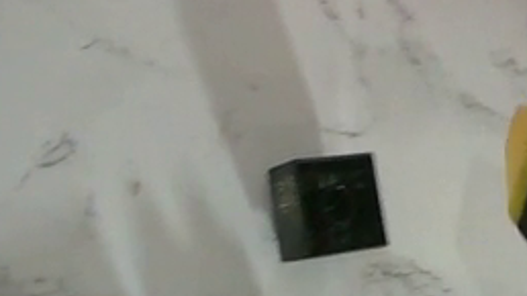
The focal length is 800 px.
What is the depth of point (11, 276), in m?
0.228
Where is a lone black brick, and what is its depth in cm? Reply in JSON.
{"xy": [327, 205], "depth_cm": 25.9}
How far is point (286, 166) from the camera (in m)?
0.261
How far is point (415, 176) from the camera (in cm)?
30.8
